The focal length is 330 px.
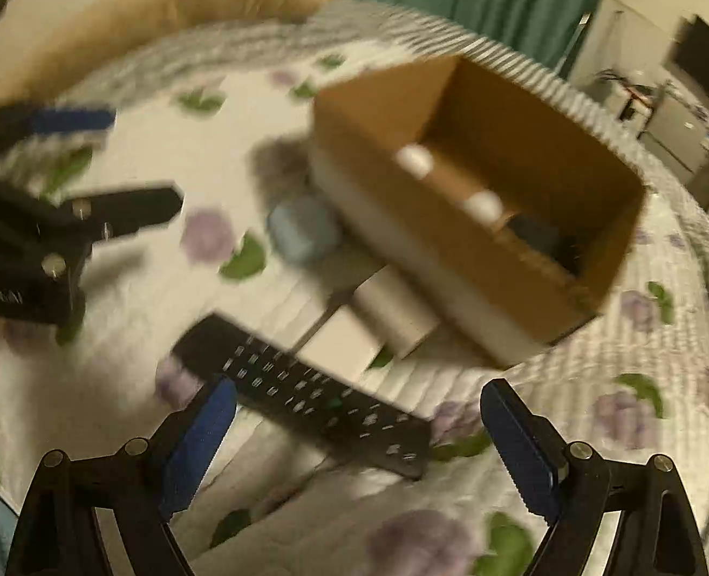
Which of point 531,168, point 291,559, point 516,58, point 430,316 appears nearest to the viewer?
point 291,559

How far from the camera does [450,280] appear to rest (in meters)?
0.193

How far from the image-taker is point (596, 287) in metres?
0.158

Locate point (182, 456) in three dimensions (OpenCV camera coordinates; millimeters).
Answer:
(-44, 43, 69)

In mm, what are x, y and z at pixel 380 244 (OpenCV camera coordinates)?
(18, -30, 228)

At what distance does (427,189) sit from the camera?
16.2cm

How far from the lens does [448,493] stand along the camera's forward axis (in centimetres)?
12.2

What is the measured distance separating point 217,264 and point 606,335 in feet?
0.997

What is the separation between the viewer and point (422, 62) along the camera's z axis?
0.768ft

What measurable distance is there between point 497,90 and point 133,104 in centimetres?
31.8

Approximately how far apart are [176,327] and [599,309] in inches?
8.79

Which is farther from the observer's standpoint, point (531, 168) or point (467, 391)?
point (531, 168)

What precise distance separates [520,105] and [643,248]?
202 mm

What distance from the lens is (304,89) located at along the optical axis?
0.316m

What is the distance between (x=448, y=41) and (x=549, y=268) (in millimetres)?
589

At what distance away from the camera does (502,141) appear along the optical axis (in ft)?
0.936

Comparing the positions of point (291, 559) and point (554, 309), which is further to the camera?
point (554, 309)

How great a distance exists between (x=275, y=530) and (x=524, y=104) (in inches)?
14.03

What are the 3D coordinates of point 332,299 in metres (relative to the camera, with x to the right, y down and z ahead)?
(-0.016, 0.008, 0.240)

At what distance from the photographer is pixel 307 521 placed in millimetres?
117

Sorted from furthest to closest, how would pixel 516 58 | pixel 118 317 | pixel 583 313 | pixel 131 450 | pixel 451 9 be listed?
pixel 451 9, pixel 516 58, pixel 118 317, pixel 583 313, pixel 131 450

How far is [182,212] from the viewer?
19.8cm

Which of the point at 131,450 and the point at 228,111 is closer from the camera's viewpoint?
the point at 131,450
